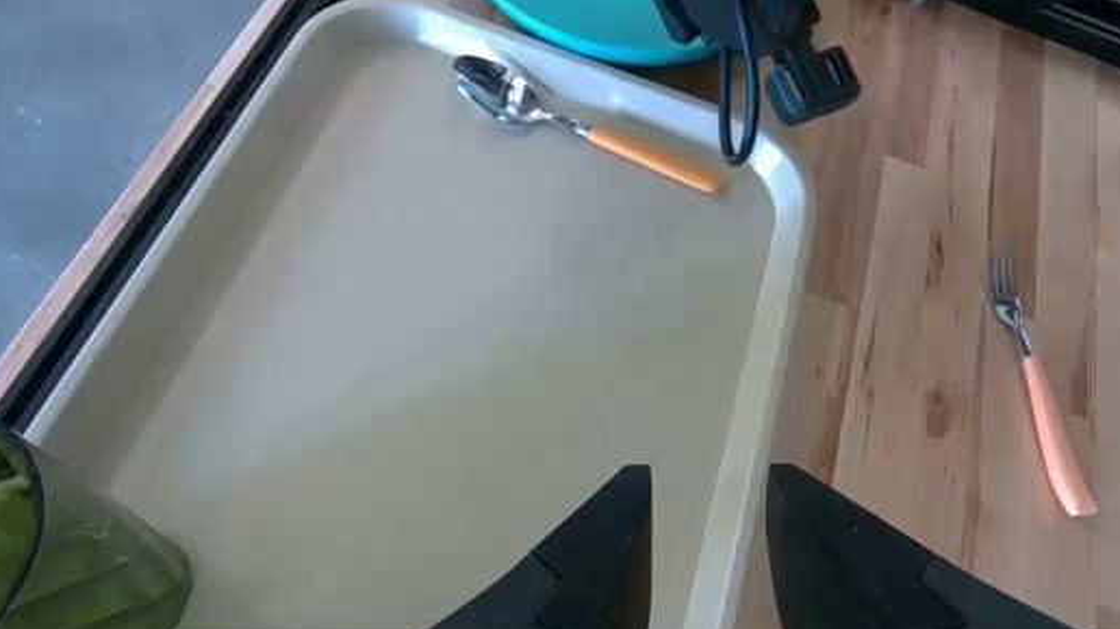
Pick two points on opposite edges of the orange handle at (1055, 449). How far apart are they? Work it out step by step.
Actual size ≈ 10.9 cm
Edge pixels: (1022, 363), (1081, 515)
Size in the image = √((1081 − 1022)² + (515 − 363)²) = 163 px
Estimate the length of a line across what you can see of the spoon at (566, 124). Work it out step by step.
Actual size ≈ 17.7 cm
Edge pixels: (454, 69), (697, 190)
Size in the image = √((697 − 454)² + (190 − 69)²) = 271 px
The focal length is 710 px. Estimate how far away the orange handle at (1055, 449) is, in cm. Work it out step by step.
Depth = focal length × actual size / size in the image = 710 × 10.9 / 163 = 47.5 cm
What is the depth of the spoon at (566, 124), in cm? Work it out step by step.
Depth = focal length × actual size / size in the image = 710 × 17.7 / 271 = 46.4 cm
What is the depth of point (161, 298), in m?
0.370
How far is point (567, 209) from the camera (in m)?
0.460
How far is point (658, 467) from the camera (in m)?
0.408
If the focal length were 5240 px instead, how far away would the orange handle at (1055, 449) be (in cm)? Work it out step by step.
Depth = focal length × actual size / size in the image = 5240 × 10.9 / 163 = 350.4 cm
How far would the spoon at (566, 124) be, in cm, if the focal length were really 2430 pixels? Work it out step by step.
Depth = focal length × actual size / size in the image = 2430 × 17.7 / 271 = 158.7 cm
